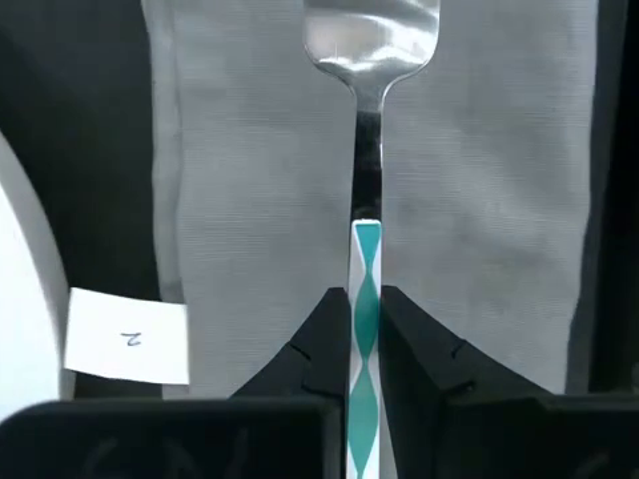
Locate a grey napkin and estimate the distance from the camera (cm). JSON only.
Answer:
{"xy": [491, 200], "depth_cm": 11.8}

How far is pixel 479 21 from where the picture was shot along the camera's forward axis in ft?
0.364

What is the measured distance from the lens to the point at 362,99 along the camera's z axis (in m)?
0.115

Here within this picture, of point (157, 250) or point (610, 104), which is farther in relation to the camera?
point (157, 250)

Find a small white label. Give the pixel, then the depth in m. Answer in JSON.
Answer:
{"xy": [125, 337], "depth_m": 0.137}

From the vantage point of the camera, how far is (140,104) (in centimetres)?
13.8

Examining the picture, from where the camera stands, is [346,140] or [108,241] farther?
[108,241]

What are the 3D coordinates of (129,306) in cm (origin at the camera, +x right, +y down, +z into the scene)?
(-6.0, 2.1, 13.7)

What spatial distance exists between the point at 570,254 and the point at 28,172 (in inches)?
6.86

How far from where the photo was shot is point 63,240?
5.87 inches

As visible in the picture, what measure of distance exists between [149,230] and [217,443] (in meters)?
0.120

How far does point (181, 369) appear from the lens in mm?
136

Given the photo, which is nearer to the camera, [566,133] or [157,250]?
[566,133]

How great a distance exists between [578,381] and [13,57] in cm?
20.6

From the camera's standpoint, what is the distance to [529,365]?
12.7 centimetres

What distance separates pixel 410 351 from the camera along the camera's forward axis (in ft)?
0.239

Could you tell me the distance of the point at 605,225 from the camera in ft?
0.395

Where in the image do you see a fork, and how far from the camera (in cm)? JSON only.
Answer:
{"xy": [370, 120], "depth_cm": 11.6}

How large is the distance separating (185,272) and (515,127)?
0.338ft

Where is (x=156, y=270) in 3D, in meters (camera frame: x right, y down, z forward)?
(-0.054, 0.010, 0.143)
